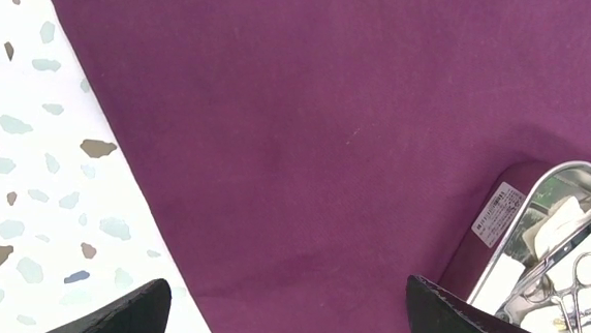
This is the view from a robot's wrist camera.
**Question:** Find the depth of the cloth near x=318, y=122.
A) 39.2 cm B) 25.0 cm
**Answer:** B

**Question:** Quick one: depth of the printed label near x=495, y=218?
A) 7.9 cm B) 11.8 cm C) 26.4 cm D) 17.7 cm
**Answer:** C

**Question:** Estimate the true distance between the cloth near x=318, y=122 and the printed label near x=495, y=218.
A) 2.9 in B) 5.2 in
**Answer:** B

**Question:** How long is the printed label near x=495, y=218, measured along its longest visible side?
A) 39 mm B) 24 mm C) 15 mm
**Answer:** A

